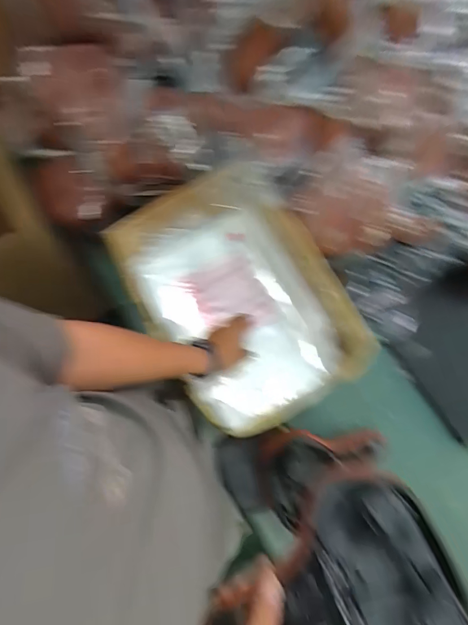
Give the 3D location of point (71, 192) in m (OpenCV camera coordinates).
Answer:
(-0.355, -0.262, 0.803)

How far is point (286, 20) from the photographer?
0.554 meters

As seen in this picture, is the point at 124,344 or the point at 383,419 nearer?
the point at 124,344

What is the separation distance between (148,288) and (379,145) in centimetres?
52.2

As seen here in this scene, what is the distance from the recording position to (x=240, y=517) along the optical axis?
0.730m

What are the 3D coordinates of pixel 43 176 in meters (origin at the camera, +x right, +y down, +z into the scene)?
(-0.411, -0.294, 0.796)

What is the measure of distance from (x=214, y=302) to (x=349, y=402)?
34.7 cm

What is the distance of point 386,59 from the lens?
1.852 feet

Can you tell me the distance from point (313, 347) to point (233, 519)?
366 mm

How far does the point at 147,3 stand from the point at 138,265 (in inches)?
17.75

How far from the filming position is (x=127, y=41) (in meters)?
0.621

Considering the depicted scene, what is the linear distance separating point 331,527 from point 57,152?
80.9cm

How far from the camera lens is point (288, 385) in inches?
28.63

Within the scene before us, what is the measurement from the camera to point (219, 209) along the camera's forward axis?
2.214ft

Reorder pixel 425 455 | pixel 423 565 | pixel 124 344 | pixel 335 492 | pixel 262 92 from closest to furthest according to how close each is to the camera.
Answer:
pixel 423 565, pixel 335 492, pixel 124 344, pixel 262 92, pixel 425 455

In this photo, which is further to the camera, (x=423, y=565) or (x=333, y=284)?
(x=333, y=284)

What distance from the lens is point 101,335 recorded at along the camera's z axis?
0.474 metres

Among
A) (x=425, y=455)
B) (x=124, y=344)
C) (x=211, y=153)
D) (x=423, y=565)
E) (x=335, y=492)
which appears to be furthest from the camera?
(x=425, y=455)

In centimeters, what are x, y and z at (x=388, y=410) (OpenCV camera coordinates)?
(31.5, 20.0, 75.0)

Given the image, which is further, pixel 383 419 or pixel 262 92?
pixel 383 419

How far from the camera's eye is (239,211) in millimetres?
747

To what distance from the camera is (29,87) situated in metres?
0.737

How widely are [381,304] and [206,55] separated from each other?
0.549 meters
